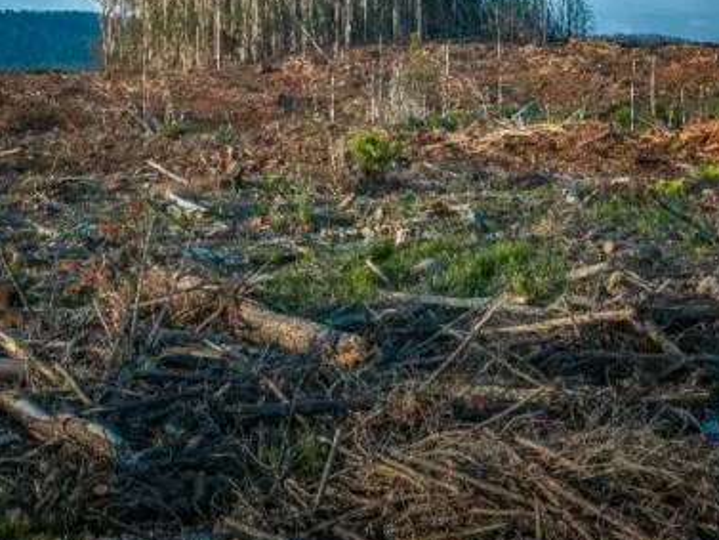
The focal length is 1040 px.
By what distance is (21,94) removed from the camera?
2742 cm

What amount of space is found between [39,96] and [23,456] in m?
23.9

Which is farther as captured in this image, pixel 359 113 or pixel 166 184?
pixel 359 113

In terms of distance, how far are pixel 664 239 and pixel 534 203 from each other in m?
2.43

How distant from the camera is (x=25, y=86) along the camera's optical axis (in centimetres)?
2921

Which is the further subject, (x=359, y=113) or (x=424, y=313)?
(x=359, y=113)

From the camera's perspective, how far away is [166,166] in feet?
48.2

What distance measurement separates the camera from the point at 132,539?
4185 millimetres

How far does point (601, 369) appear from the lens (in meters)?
5.83

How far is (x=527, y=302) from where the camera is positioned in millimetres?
6779

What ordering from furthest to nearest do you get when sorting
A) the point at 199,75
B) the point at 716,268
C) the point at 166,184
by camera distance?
the point at 199,75 → the point at 166,184 → the point at 716,268

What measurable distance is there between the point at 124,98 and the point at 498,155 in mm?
15413

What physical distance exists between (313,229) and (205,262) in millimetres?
2185

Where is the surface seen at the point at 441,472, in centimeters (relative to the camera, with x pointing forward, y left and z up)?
(430, -33, -82)

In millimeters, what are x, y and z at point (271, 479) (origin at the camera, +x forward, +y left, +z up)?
(4669, 390, -923)

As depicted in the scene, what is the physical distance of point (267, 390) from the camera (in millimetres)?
5455

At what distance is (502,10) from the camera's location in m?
72.6

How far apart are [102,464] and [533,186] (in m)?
8.72

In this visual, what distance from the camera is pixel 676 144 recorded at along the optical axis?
15.1 meters

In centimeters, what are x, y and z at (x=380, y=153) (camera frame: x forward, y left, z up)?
(1382, -28, 156)

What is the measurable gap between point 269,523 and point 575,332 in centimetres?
240

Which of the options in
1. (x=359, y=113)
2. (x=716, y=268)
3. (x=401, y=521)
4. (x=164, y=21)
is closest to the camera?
(x=401, y=521)

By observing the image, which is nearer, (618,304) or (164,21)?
(618,304)
